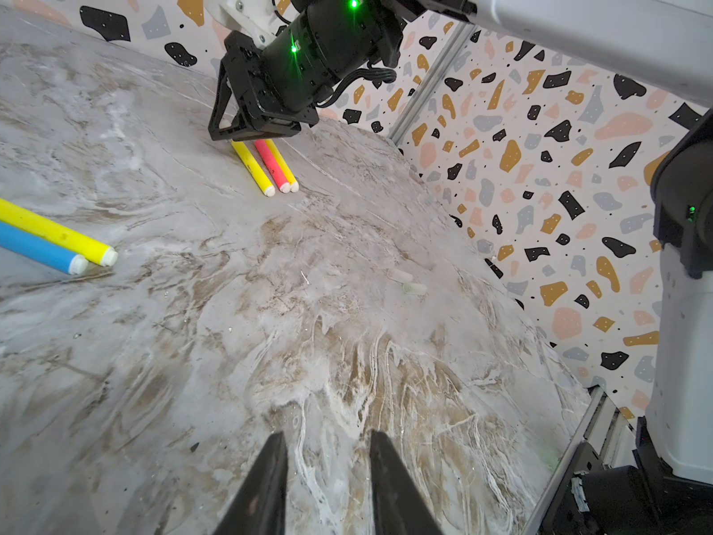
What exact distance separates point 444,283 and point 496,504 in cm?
29.4

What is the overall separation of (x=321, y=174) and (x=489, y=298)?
37.8 cm

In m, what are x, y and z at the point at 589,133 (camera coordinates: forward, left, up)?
(0.621, -0.438, 0.237)

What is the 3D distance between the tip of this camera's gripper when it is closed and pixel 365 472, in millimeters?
189

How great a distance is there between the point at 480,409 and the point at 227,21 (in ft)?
1.597

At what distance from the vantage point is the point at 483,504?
29.7cm

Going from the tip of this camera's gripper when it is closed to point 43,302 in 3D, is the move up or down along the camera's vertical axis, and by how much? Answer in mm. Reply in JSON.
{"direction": "up", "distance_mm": 33}

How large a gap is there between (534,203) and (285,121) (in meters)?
0.591

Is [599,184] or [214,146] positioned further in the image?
[599,184]

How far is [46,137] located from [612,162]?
2.726 ft

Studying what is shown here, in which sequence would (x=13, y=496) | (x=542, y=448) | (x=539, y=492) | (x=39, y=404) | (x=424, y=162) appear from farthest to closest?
1. (x=424, y=162)
2. (x=542, y=448)
3. (x=539, y=492)
4. (x=39, y=404)
5. (x=13, y=496)

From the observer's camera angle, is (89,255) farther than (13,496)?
Yes

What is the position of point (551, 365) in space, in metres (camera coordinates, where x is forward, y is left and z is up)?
(0.563, -0.346, -0.165)

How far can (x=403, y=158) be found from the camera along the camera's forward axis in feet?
2.635

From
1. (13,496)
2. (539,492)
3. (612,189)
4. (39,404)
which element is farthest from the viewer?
(612,189)

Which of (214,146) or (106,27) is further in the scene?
(106,27)

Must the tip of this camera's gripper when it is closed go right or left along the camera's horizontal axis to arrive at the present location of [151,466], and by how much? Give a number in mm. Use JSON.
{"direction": "left", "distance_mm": 118}

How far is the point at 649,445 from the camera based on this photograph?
0.315 metres

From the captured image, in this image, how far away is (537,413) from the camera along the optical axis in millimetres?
445

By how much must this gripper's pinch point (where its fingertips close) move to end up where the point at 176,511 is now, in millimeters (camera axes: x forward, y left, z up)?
(74, 100, -81)

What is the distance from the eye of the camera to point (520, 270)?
0.712 meters

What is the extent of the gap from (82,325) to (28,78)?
0.280 meters

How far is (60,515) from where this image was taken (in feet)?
0.454

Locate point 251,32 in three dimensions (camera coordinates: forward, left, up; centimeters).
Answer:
(28.2, 9.9, 20.4)

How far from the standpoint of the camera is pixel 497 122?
28.58 inches

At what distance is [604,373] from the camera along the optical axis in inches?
24.44

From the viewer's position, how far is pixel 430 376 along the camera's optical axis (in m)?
0.363
